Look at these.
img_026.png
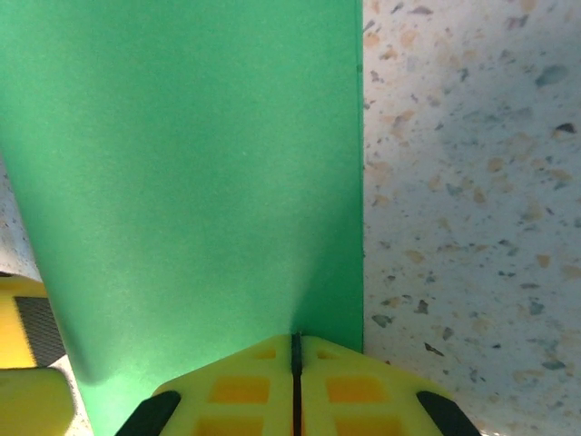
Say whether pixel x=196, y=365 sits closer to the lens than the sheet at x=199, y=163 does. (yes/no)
No
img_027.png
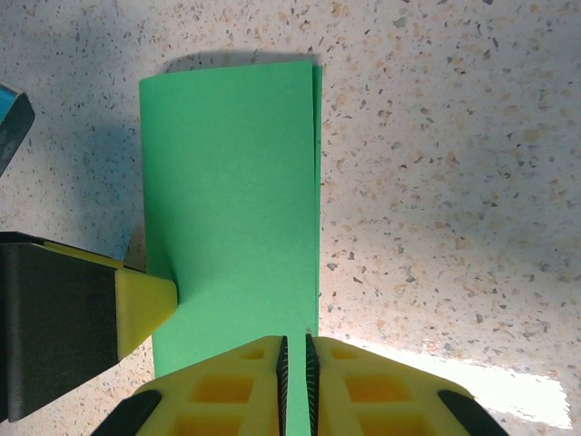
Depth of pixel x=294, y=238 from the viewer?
Approximately 15.4 cm
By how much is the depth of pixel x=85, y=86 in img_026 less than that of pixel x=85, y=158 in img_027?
12.5 cm
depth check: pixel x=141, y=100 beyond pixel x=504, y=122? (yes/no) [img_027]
Yes
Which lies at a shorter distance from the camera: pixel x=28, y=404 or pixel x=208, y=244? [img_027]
Pixel x=28, y=404
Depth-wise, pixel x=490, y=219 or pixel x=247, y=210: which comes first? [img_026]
Pixel x=490, y=219
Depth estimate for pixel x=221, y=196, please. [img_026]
Approximately 8.6 cm
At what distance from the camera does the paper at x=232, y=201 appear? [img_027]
Approximately 16.2 cm
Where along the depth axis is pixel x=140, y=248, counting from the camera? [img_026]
Approximately 10.4 cm
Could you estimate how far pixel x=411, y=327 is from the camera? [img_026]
Approximately 7.6 cm
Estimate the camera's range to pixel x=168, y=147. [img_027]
Approximately 17.1 cm
